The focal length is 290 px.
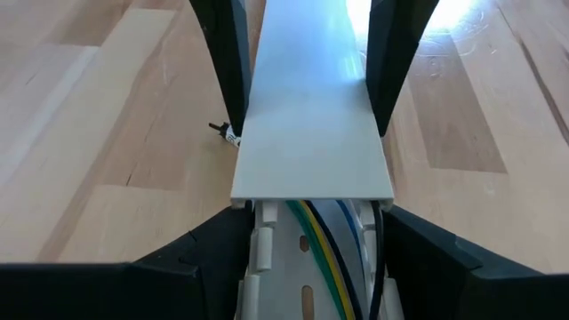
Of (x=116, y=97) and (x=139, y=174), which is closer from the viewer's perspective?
(x=139, y=174)

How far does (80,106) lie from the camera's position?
183 mm

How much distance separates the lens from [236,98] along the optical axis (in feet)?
0.381

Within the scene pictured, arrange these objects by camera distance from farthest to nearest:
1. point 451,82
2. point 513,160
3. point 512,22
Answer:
1. point 512,22
2. point 451,82
3. point 513,160

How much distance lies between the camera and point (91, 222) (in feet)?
0.462

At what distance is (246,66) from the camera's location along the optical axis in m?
0.118

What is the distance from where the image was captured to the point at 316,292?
12.0 cm

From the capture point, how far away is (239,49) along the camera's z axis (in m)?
0.110

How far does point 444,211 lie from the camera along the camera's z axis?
15.0cm

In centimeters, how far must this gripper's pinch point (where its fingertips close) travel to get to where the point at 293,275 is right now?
3.4

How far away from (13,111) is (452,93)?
290mm

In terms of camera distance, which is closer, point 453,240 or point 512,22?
point 453,240

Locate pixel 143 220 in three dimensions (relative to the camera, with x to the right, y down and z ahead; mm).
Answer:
(-71, 28, 143)

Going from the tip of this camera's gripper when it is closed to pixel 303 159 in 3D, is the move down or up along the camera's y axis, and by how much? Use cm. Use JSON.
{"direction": "up", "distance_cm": 2.0}

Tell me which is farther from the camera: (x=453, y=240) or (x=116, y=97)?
(x=116, y=97)

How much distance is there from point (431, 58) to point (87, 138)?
0.813 feet

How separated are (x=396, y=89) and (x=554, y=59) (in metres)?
0.216

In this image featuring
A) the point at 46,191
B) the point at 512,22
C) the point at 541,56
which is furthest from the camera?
the point at 512,22

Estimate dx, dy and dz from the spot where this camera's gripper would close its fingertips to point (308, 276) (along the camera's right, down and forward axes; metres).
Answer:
(-0.001, 0.030, 0.014)

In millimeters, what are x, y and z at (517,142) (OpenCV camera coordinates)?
(145, -13, 178)

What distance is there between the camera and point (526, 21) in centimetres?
26.2

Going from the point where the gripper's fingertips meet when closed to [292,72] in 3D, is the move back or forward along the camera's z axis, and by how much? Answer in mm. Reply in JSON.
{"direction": "forward", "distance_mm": 24}

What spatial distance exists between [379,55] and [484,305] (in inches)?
3.57

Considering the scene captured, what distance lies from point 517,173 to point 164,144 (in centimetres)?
20.7

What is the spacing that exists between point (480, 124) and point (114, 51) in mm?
265

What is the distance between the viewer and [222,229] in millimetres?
77

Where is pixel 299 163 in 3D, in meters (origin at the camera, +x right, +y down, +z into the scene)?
(0.004, 0.000, 0.103)
